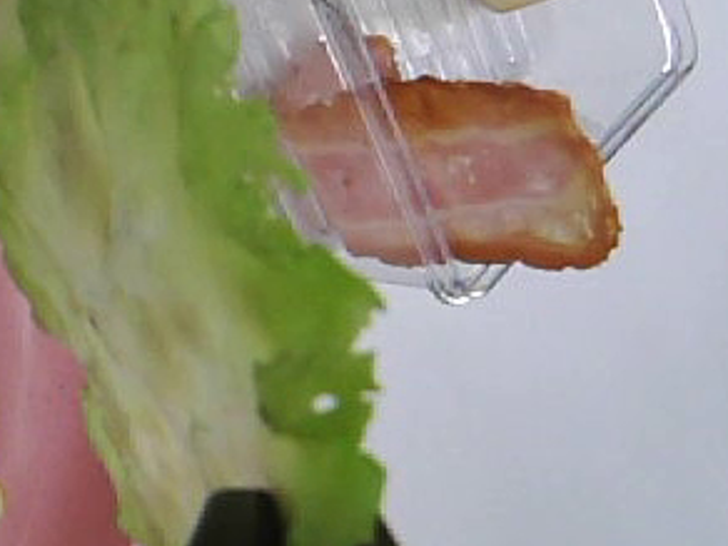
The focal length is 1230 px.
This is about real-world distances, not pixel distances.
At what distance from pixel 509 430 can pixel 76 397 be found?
17.5 centimetres

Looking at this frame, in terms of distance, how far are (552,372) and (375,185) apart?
5.69 inches

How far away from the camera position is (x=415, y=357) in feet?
1.140

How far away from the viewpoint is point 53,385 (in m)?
0.239

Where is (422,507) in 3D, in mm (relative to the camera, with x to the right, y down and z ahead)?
(16, 66, 348)

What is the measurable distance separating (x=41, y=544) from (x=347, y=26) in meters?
0.120

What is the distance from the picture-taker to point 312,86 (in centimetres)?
27.3

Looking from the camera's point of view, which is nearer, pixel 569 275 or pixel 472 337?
pixel 472 337

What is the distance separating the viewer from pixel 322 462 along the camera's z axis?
0.331ft

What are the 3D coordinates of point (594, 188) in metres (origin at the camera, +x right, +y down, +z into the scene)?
(0.043, -0.016, 0.234)

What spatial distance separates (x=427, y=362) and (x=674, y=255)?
0.146 m

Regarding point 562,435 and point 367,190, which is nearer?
point 367,190

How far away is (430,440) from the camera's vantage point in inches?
13.84

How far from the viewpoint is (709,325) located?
0.476 metres

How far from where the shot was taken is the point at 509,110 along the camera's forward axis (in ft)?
0.784

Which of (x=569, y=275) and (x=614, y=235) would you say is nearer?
(x=614, y=235)

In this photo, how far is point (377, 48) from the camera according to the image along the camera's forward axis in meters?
0.325

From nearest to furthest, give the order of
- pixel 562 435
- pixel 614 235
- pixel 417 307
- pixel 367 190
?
pixel 614 235, pixel 367 190, pixel 417 307, pixel 562 435

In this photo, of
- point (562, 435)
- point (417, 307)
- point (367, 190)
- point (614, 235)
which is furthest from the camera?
point (562, 435)

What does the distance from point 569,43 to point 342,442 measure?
0.975 feet

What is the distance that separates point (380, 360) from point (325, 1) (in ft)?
0.380

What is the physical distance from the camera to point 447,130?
254 millimetres

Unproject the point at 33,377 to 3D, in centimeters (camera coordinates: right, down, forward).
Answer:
(-6.5, 2.1, 23.9)
